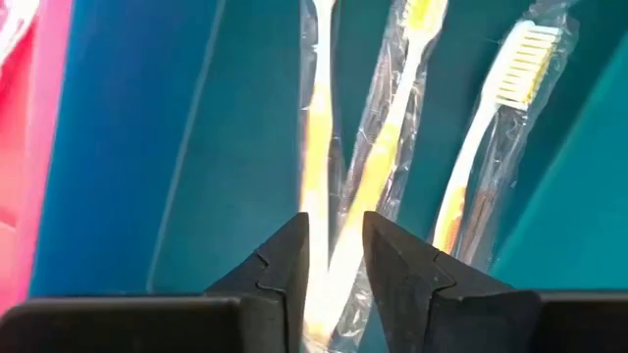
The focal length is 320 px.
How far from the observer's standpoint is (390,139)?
136 mm

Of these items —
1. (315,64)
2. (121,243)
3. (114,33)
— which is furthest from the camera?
(121,243)

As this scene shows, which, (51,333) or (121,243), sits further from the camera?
(121,243)

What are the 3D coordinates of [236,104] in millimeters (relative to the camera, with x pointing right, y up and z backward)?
(-38, 35, -161)

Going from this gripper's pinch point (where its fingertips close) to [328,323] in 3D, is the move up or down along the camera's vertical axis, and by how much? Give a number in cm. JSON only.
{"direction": "down", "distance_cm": 5.4}

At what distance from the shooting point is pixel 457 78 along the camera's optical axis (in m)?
0.129

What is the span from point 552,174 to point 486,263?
4.5 centimetres

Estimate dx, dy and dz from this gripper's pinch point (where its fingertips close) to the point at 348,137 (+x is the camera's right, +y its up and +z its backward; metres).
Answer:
(0.005, 0.034, -0.030)

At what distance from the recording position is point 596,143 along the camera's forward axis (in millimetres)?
119

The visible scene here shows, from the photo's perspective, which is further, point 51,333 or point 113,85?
point 113,85

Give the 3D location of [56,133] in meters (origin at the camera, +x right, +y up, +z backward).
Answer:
(-0.092, 0.014, -0.114)

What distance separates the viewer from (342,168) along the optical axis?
0.141 meters

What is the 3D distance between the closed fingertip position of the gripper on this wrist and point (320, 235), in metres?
0.038

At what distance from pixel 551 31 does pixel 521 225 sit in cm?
7.4

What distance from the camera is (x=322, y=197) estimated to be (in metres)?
0.145

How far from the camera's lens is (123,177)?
0.490ft

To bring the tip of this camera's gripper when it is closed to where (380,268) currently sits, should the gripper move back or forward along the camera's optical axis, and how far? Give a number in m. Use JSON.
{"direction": "back", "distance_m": 0.023}

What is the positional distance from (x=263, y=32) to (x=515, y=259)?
15.1cm

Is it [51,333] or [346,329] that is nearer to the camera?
[51,333]

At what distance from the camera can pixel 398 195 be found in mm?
140

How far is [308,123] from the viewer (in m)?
0.146

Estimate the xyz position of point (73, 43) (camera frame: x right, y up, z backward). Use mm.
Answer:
(-81, 44, -107)

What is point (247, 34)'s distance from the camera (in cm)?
15.2

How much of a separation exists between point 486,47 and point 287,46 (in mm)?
84

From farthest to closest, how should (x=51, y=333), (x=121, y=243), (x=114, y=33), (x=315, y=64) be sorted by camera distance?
(x=121, y=243)
(x=315, y=64)
(x=114, y=33)
(x=51, y=333)

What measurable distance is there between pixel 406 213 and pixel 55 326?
0.128 meters

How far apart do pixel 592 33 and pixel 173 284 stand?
233mm
